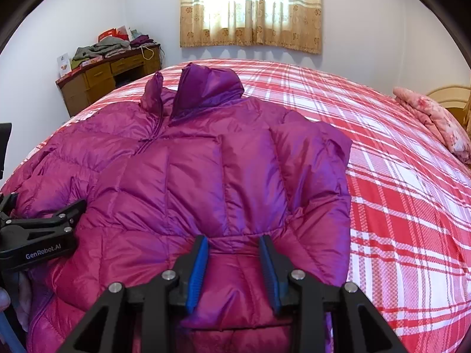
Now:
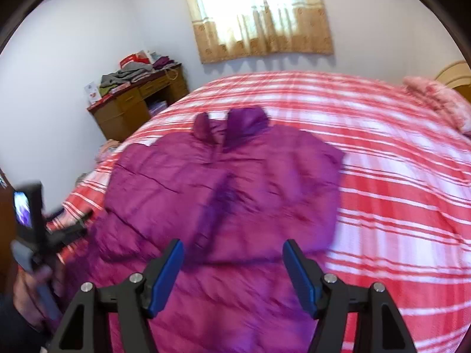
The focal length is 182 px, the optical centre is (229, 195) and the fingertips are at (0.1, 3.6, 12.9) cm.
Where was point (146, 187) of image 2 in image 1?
[62, 171]
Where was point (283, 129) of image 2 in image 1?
[260, 103]
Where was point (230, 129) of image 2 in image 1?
[182, 91]
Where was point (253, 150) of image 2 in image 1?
[212, 124]
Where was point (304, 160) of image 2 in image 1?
[289, 143]
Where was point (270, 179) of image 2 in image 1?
[226, 167]
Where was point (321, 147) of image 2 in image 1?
[319, 127]
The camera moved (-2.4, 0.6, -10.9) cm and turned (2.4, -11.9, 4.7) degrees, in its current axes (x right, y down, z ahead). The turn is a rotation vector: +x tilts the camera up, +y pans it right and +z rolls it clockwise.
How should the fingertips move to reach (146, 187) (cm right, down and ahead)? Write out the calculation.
In image 1: (62, 171)
Lens distortion: too large to triangulate
Depth ≈ 26.3 cm
Right of the camera ≈ -13.0 cm
Down from the camera ≈ -1.3 cm
Offset = (right, down, depth) − fingertips = (-13.0, -1.3, 26.3) − (0.1, 3.6, 12.9) = (-13.1, -4.9, 13.4) cm
Between the fingers? no
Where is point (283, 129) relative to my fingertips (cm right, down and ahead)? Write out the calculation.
In image 1: (260, 103)
Lens distortion: too large to triangulate
Depth ≈ 31.4 cm
Right of the camera ≈ 10.0 cm
Down from the camera ≈ -12.2 cm
Offset = (right, down, depth) − fingertips = (10.0, -12.2, 31.4) − (0.1, 3.6, 12.9) = (9.9, -15.8, 18.5) cm
Between the fingers? no
